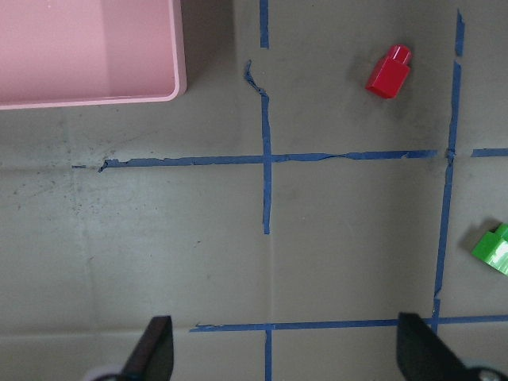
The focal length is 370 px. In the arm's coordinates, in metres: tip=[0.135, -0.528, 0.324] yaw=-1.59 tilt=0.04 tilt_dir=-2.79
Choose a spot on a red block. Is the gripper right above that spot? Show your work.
Red block: pixel (390, 71)
Going straight down, the gripper lands at: (261, 198)
Error right in the image: about 0.151 m
Error up in the image: about 0.151 m
Image right, in the arm's axes = (cos(yaw), sin(yaw)) = (cos(-1.59), sin(-1.59)) = (-0.019, -1.000)
Image up, in the arm's axes = (-sin(yaw), cos(yaw)) = (1.000, -0.019)
Move = error right * image right + error up * image up = 0.151 * (-0.019, -1.000) + 0.151 * (1.000, -0.019) = (0.148, -0.154) m
New position = tip + move = (0.135, -0.528) + (0.148, -0.154) = (0.283, -0.682) m
Length of the move = sqrt(0.148^2 + (-0.154)^2) = 0.214 m
Lined up (within 0.02 m)? 0.214 >= 0.02, so no
